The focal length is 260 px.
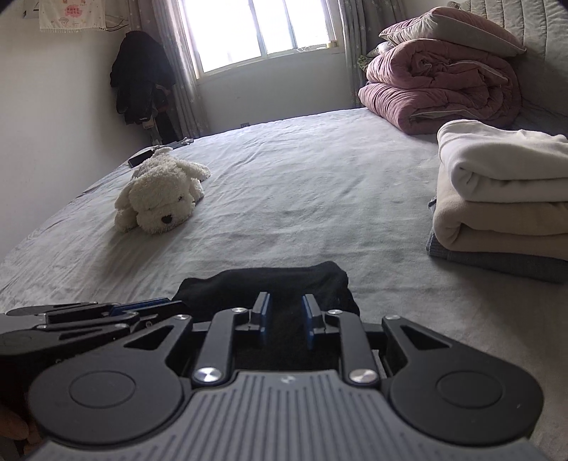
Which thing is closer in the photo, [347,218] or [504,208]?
[504,208]

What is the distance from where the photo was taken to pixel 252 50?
81.97 inches

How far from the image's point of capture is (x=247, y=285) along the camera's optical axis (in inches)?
8.75

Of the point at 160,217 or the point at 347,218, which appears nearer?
the point at 347,218

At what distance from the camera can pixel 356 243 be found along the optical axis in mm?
306

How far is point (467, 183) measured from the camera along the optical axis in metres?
0.193

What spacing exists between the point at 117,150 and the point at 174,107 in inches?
27.42

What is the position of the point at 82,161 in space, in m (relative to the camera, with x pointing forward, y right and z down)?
(1.573, -1.612, -0.586)

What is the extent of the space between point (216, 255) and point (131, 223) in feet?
0.885

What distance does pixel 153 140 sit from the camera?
7.546ft

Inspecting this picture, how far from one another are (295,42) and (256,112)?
2.641 ft

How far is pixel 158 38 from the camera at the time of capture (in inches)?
71.12

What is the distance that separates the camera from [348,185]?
0.446 meters

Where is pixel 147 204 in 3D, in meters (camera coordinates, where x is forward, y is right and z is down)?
(0.424, -0.248, -0.055)

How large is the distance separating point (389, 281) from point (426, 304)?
0.152ft

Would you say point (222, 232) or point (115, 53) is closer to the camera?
point (222, 232)

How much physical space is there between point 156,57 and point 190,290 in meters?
2.555

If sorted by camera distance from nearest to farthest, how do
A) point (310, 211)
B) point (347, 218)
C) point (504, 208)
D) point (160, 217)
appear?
1. point (504, 208)
2. point (347, 218)
3. point (310, 211)
4. point (160, 217)

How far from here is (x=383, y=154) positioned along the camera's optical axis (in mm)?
552

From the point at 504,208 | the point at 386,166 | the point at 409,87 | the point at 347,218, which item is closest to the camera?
the point at 504,208

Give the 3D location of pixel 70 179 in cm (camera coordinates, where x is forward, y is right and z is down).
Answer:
(146.1, -162.5, -42.3)

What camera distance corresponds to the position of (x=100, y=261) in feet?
1.311

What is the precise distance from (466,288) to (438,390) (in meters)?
0.214
